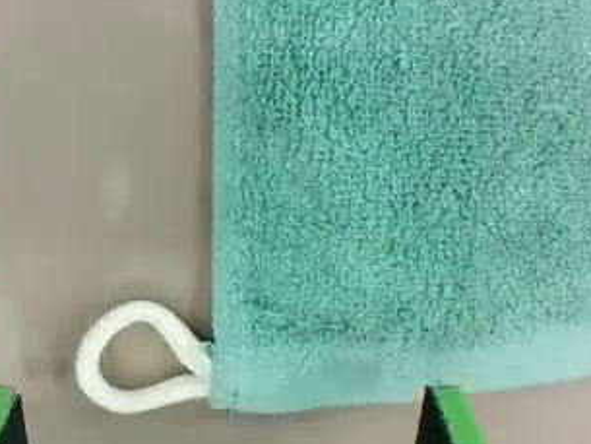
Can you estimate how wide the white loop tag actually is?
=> 28 mm
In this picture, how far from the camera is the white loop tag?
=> 158 mm
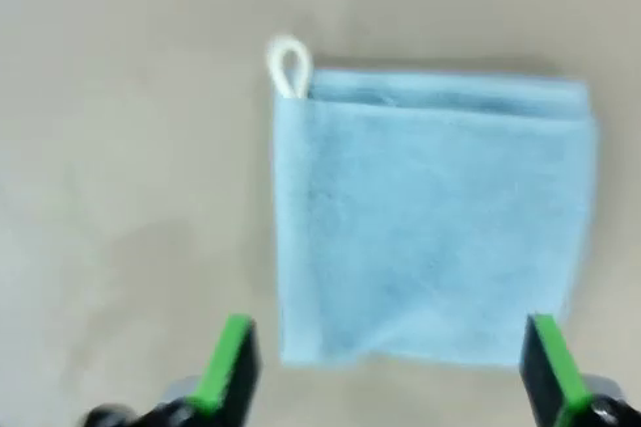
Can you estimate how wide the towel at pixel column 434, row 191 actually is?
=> 191 mm
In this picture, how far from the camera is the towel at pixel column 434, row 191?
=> 273 mm
